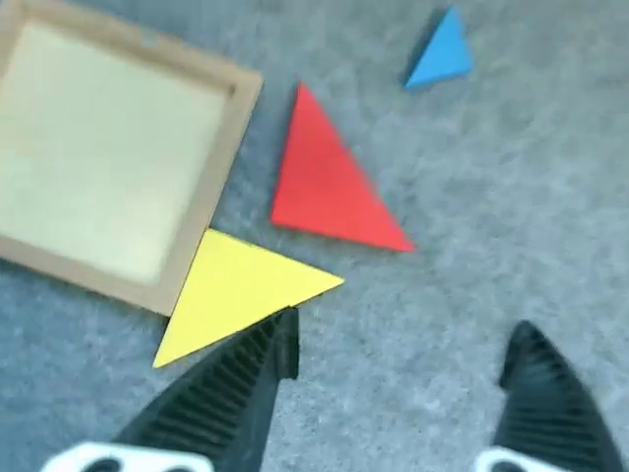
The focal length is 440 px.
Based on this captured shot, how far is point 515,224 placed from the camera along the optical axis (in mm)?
222

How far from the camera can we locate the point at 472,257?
0.720ft

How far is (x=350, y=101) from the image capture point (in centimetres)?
22.0

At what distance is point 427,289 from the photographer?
0.218m

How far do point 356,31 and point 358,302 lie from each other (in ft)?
0.441

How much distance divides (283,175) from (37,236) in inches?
4.52

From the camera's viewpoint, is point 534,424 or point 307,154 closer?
point 534,424

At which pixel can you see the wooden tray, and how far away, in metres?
(211, 196), 0.205 metres

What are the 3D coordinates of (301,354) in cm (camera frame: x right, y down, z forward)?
(-0.6, 5.6, 21.3)

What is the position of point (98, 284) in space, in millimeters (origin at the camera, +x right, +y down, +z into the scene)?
(-96, 22, 200)

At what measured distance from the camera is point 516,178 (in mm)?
223

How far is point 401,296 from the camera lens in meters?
0.217

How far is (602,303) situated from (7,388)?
11.35 inches

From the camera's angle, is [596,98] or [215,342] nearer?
[215,342]

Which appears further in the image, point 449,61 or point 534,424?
point 449,61

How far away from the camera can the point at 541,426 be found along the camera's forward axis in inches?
3.19

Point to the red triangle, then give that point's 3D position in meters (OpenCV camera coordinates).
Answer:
(329, 192), at (0.007, -0.021, 0.210)

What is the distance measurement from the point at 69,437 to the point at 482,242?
215 mm

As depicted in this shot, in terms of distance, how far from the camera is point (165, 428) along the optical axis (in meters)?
0.081
